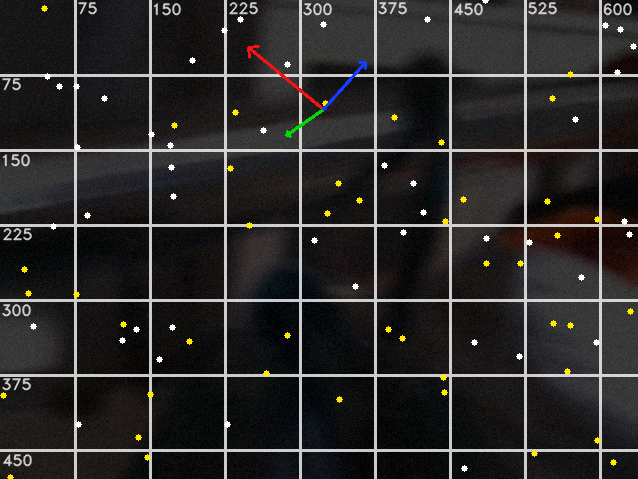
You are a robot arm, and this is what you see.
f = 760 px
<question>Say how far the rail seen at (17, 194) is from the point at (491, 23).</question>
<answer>I'd say 92.0 centimeters.</answer>
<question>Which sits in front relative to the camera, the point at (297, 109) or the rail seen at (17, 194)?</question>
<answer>Closer: the rail seen at (17, 194)</answer>
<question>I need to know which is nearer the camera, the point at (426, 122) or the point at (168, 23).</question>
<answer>I'd say the point at (426, 122).</answer>
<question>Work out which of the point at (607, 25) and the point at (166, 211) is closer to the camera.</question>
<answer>I'd say the point at (166, 211).</answer>
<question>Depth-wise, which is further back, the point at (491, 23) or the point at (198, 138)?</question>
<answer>The point at (491, 23) sits farther back.</answer>
